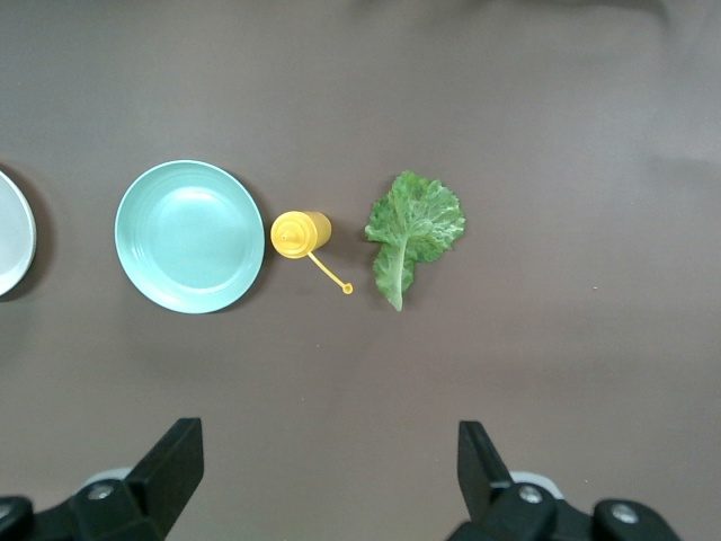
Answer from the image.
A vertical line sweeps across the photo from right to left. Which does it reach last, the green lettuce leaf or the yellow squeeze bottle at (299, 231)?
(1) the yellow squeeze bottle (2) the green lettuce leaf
(1) the yellow squeeze bottle
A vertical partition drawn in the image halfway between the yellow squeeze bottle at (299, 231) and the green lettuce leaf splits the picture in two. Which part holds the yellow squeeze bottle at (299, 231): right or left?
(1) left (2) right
(1) left
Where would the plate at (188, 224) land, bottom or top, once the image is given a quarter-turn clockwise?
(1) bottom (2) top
(2) top
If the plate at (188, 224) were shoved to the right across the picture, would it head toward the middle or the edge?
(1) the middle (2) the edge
(1) the middle
